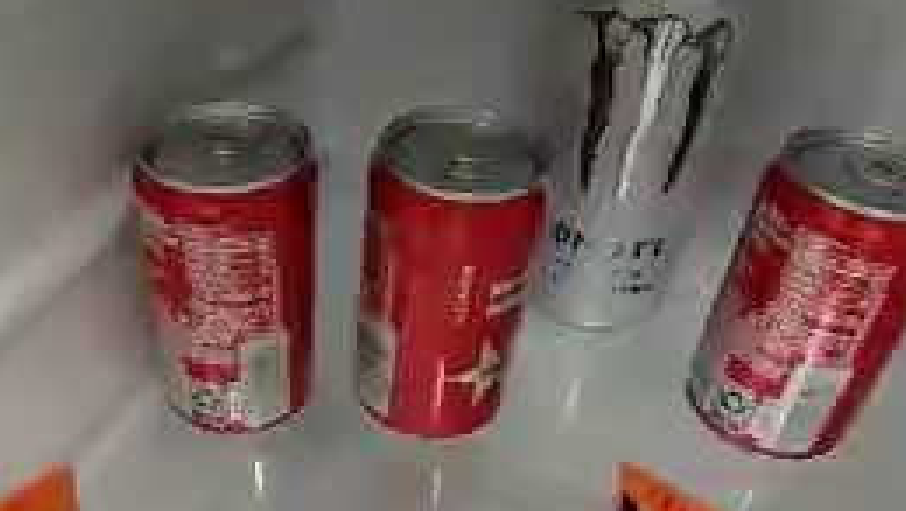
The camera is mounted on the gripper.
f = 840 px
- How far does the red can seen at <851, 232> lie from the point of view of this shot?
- Around 9.5 in
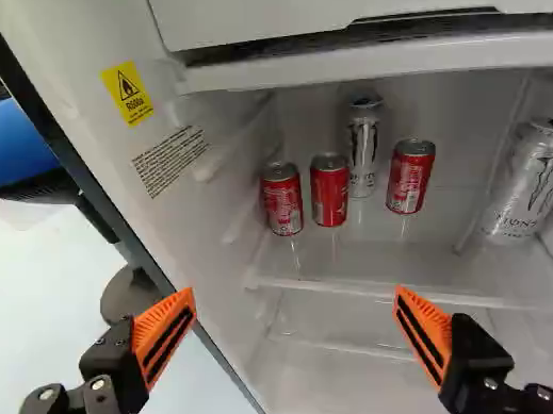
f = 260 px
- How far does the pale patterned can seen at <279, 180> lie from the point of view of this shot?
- Around 13.6 in
